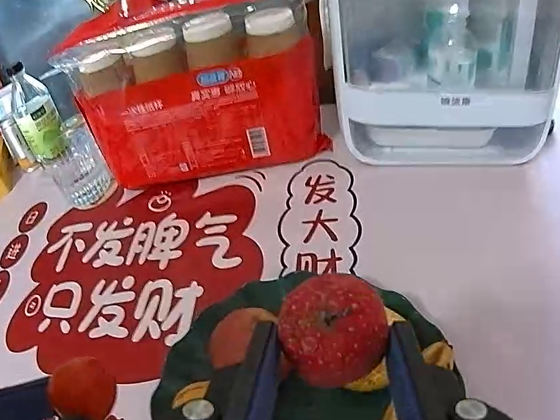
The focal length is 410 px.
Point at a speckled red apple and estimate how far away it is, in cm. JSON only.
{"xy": [334, 331], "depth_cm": 10.8}
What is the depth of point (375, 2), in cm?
34.5
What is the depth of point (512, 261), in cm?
37.4
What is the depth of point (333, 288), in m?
0.118
